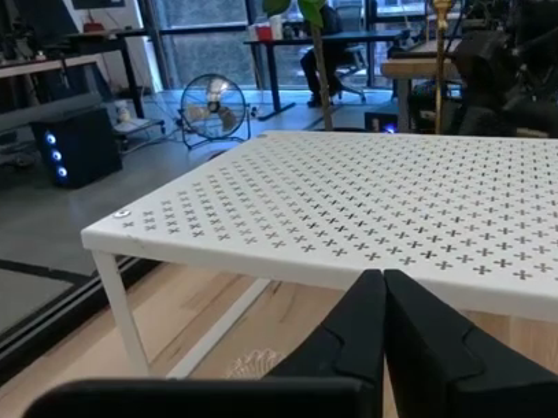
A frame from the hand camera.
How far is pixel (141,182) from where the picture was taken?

3.71 meters

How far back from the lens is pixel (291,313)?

0.42 meters

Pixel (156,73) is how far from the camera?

5.32 meters

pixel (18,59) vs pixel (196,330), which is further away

Pixel (18,59)

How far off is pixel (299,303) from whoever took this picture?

0.43 meters

